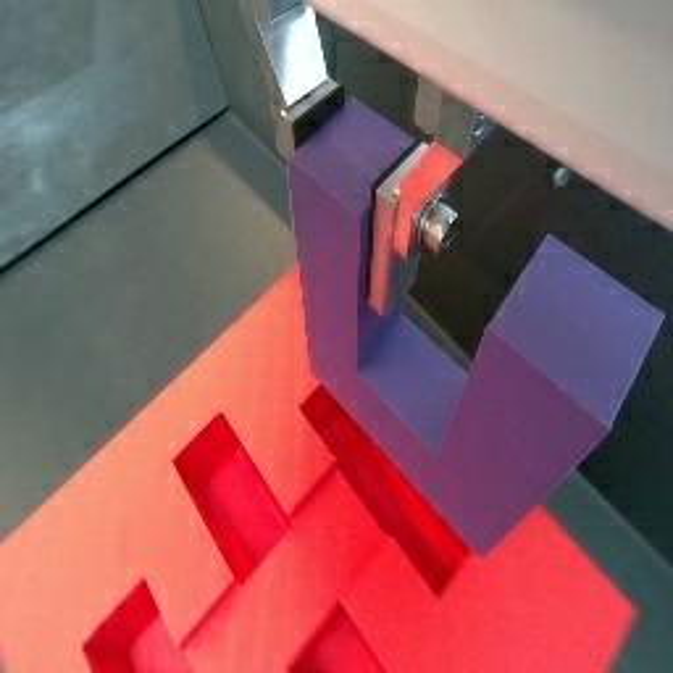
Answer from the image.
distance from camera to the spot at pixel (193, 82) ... 41.9 centimeters
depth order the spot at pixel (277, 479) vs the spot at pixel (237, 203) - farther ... the spot at pixel (237, 203)
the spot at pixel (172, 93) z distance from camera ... 41.1 centimeters
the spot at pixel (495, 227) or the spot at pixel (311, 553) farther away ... the spot at pixel (495, 227)
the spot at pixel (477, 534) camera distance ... 16.4 centimeters
